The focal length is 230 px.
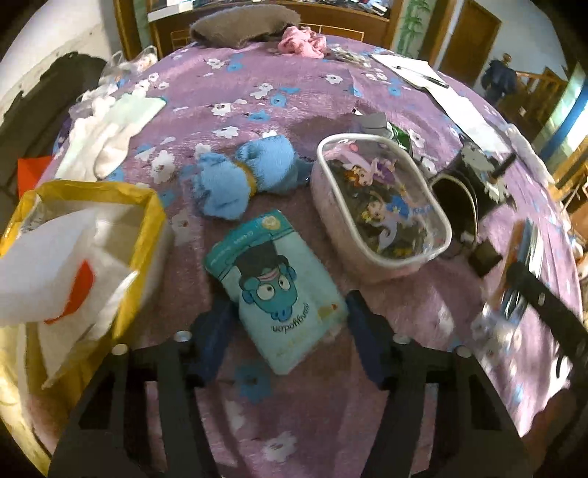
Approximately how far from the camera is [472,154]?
0.12 meters

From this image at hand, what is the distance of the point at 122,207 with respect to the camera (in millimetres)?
108

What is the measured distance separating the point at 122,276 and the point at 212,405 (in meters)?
0.08

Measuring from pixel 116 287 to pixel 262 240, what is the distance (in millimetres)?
72

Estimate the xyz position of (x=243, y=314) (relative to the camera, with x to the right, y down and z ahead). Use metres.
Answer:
(-0.023, 0.035, 0.102)

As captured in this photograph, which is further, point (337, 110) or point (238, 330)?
point (337, 110)

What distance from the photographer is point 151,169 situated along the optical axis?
14.9 cm

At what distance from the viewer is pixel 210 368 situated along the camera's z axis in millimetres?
69

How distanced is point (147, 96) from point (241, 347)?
1.032ft

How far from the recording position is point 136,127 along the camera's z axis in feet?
0.56

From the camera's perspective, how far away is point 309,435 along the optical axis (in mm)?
86

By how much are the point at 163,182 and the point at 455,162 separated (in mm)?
222

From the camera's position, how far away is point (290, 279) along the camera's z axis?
0.11 meters

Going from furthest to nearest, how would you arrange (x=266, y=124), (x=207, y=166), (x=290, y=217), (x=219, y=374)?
(x=266, y=124) → (x=290, y=217) → (x=207, y=166) → (x=219, y=374)

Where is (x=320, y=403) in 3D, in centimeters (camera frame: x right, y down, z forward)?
(1.5, 8.5, 9.6)

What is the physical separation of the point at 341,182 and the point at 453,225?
0.10 m

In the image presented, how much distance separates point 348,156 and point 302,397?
142 mm

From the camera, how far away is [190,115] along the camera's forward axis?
18.6 cm

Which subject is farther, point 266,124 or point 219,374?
point 266,124

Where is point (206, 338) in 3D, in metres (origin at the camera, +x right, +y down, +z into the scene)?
(-0.032, 0.037, 0.077)

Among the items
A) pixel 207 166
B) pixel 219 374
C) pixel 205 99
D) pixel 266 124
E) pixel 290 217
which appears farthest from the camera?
pixel 205 99

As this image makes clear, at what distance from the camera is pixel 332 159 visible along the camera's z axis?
0.425ft

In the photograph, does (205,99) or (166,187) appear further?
(205,99)
